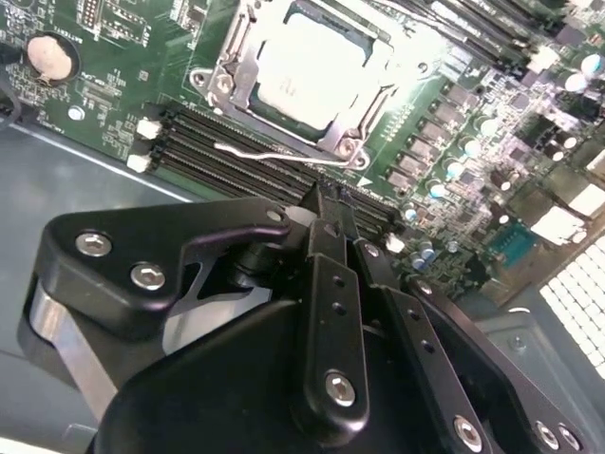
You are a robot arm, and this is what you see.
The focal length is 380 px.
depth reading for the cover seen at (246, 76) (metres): 0.18
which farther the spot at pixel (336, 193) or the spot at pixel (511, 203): spot at pixel (511, 203)
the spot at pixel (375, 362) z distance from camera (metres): 0.08
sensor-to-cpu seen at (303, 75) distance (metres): 0.18
